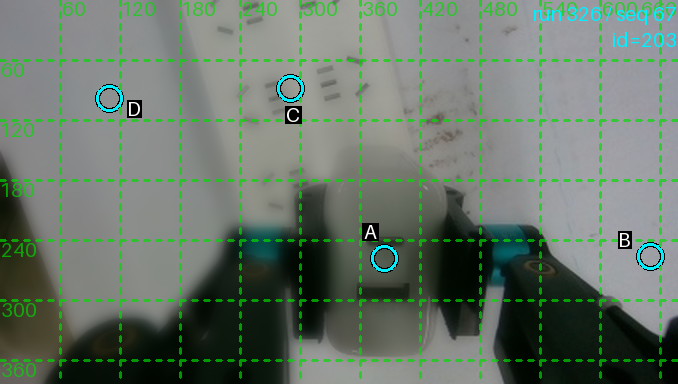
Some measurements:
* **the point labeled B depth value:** 0.199 metres
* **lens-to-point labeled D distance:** 0.190 metres
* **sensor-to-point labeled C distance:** 0.161 metres
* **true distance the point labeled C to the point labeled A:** 0.104 metres
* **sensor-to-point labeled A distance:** 0.086 metres
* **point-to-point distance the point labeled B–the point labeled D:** 0.318 metres
